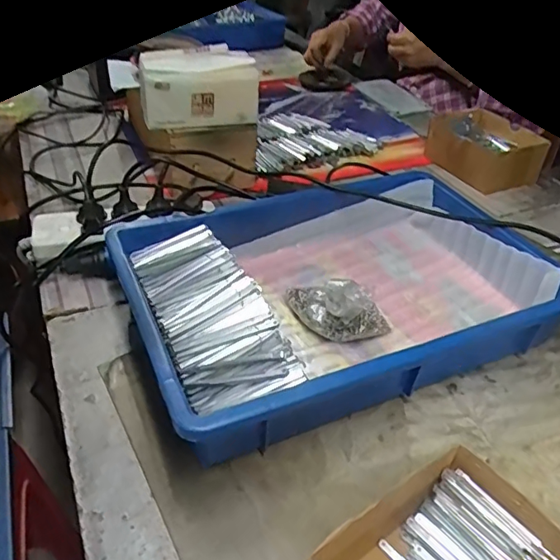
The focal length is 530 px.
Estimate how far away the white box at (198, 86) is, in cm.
68.4
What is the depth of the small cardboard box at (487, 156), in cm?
83.9
